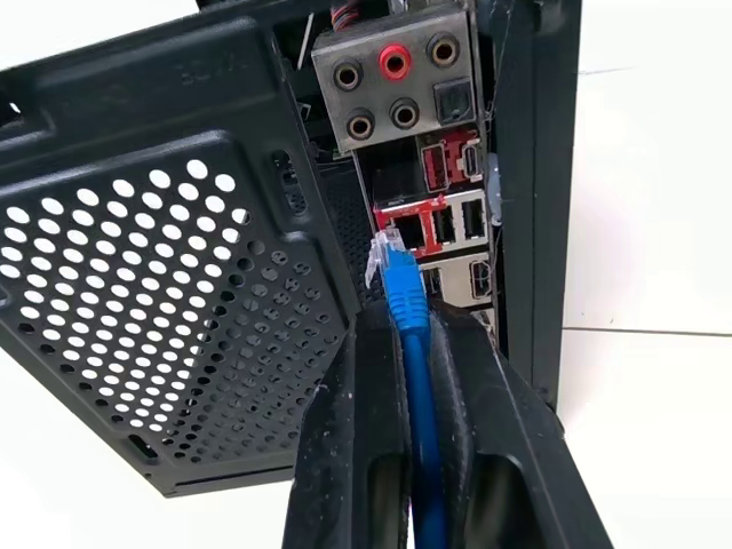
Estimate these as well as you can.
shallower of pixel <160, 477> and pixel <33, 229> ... pixel <33, 229>
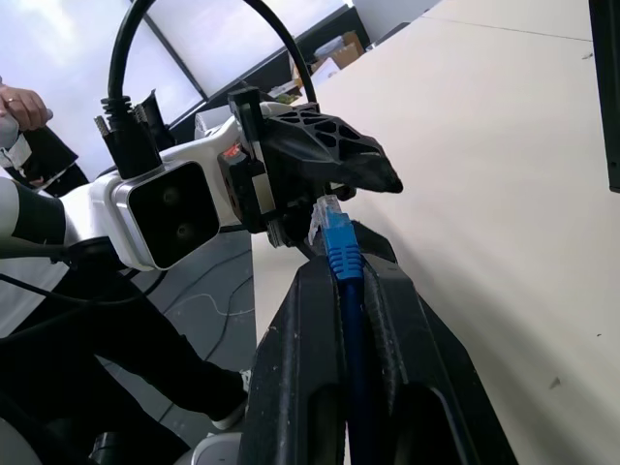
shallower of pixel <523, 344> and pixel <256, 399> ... pixel <256, 399>
